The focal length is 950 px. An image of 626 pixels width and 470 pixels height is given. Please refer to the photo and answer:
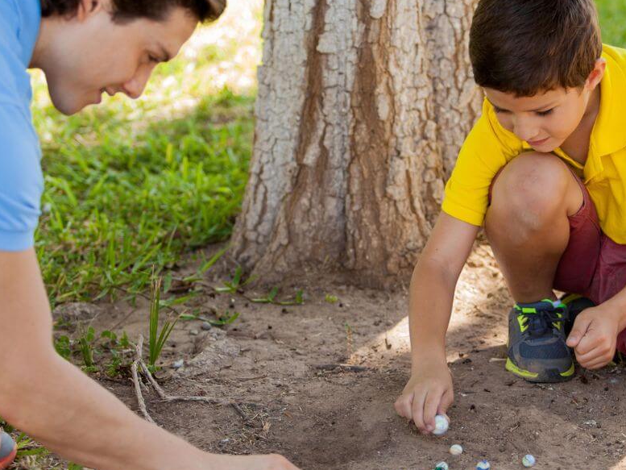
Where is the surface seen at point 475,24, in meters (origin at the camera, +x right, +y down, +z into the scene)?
(0.44, -0.57, 2.57)

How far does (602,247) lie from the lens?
2971 mm

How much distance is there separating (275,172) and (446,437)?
4.12 feet

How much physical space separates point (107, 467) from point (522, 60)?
142cm

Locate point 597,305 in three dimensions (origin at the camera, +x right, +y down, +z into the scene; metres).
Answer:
(0.85, 0.21, 2.84)

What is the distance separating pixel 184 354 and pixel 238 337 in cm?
20

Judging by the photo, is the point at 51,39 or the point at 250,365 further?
the point at 250,365

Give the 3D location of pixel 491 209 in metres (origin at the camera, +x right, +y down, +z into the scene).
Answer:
(0.53, -0.08, 2.80)

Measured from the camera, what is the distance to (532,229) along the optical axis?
279 cm

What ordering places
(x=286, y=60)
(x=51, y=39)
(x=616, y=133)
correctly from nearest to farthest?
(x=51, y=39) < (x=616, y=133) < (x=286, y=60)

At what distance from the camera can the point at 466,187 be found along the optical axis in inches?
111

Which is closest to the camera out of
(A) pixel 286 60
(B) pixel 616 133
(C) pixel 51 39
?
(C) pixel 51 39

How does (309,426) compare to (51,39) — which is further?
(309,426)

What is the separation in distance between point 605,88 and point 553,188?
12.2 inches

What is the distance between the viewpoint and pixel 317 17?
3.20 m

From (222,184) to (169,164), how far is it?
17.1 inches

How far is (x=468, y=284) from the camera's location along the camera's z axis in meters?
3.43

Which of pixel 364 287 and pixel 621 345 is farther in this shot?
pixel 364 287

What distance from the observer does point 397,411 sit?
2594 mm

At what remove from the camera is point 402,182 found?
3.35 m

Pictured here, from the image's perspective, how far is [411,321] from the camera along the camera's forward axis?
2758mm

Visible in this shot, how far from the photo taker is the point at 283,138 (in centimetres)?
338

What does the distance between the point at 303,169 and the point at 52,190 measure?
1339mm
